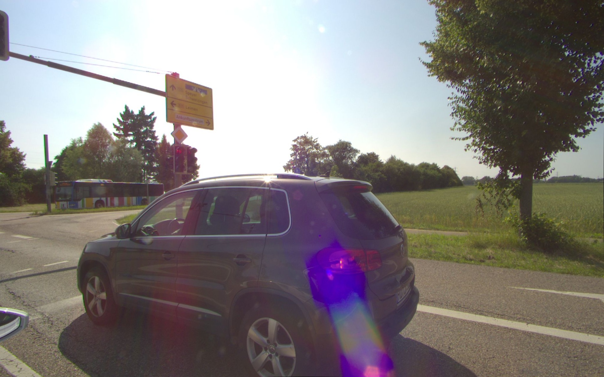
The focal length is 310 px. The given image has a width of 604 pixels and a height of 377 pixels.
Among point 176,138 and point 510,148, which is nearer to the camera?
point 510,148

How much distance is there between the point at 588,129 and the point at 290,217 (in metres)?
9.12

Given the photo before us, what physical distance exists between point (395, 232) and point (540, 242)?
7.40m

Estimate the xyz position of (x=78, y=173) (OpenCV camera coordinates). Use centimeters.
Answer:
(-3032, -275, 4179)

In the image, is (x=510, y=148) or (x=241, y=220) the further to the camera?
(x=510, y=148)

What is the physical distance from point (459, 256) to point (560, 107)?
14.5ft

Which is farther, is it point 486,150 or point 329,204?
point 486,150

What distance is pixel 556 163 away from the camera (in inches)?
297

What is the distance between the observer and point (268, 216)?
2563mm

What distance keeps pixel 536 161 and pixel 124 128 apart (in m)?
66.2

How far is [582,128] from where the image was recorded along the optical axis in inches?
265

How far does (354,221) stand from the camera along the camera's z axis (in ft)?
7.35

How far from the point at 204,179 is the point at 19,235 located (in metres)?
12.9

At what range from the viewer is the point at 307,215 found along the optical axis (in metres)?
2.37

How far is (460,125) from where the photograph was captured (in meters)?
9.66

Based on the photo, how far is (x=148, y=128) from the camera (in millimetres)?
64096

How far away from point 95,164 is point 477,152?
159 feet

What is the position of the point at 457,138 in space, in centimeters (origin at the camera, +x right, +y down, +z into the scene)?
(464, -162, 925)

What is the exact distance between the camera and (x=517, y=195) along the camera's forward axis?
324 inches

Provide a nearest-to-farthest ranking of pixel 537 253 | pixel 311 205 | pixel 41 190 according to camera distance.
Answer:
pixel 311 205 < pixel 537 253 < pixel 41 190

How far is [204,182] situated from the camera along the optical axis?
3.05m

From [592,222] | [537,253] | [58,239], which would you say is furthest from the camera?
[592,222]

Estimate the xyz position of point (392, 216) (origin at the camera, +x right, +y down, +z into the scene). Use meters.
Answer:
(0.85, 0.20, 2.92)
